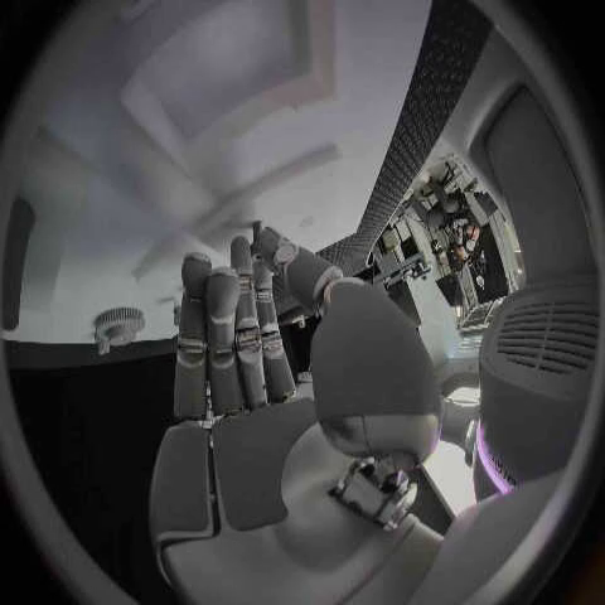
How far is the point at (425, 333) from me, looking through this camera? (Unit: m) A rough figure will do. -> 2.94
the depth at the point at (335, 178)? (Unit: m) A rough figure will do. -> 0.12
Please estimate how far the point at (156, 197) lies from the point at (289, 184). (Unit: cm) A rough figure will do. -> 8
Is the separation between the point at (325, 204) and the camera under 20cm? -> yes
